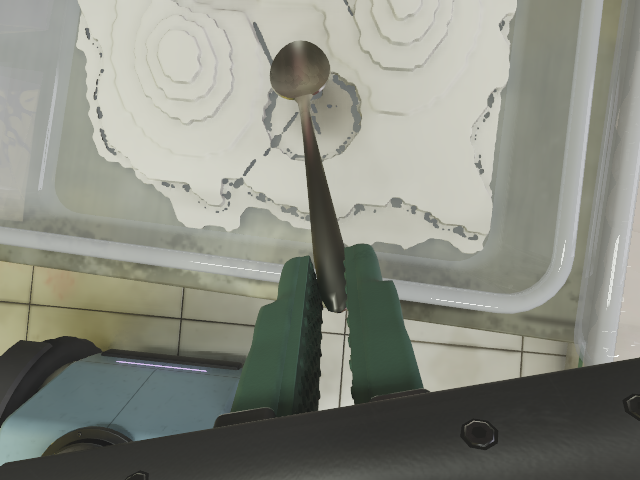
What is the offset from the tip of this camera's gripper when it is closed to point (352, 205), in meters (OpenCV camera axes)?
(0.015, -0.034, 0.101)

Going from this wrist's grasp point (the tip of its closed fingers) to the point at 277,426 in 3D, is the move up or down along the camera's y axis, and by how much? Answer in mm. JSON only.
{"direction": "down", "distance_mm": 17}

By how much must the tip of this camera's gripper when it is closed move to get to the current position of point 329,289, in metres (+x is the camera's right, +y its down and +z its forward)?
(-0.001, 0.006, -0.003)

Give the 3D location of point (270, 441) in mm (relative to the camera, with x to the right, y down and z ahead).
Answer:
(-7, 30, 61)

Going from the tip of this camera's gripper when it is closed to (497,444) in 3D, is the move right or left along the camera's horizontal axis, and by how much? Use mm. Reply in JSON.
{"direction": "right", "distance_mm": 18}

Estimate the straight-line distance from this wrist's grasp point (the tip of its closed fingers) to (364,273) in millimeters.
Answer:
28

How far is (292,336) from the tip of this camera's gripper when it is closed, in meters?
0.049

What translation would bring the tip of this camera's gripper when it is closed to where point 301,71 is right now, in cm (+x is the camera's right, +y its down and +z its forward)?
(-1.5, -10.3, 6.6)

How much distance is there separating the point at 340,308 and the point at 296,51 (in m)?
0.149

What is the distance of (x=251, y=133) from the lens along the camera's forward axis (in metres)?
0.261

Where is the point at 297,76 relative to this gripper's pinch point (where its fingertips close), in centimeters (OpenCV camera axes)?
(-1.7, -10.0, 6.5)

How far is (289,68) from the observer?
0.716 ft

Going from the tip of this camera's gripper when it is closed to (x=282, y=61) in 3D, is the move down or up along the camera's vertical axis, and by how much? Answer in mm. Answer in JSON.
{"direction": "up", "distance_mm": 109}

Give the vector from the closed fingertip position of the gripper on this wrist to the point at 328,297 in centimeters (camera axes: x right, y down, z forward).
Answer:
(-0.2, 0.8, -0.4)

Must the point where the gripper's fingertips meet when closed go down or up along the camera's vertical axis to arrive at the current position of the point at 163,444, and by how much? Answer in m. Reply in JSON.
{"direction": "down", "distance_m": 0.021}

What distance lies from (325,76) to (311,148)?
0.055m

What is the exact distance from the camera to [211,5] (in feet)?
0.873

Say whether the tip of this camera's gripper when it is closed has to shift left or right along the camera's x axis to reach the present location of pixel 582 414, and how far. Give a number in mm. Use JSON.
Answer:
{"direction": "right", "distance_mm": 29}

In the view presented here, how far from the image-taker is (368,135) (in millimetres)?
254
